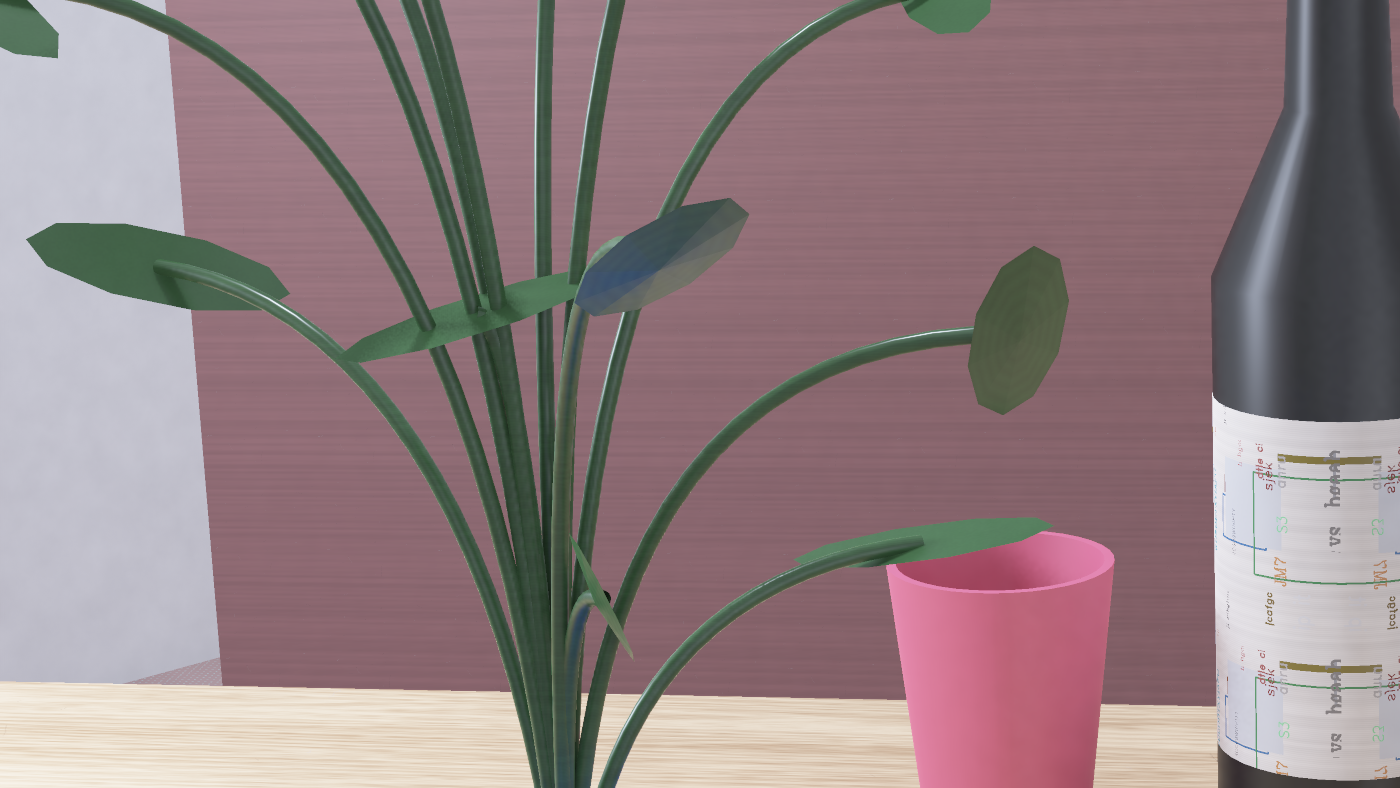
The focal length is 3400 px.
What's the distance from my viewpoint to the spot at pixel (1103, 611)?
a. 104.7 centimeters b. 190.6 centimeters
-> a.
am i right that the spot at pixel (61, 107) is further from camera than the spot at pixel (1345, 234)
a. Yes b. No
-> a.
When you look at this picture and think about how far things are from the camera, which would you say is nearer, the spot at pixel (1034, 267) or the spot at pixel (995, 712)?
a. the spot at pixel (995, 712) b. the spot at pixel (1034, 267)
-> b.
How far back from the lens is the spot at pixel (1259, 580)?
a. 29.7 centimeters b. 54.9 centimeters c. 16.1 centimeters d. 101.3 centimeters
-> d.
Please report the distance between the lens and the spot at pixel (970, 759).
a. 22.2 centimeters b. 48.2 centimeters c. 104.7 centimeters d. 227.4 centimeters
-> c.
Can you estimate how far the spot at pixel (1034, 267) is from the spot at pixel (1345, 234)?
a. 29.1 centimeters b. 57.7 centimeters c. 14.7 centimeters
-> a.
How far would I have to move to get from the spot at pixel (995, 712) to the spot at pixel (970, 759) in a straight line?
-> 1.9 centimeters
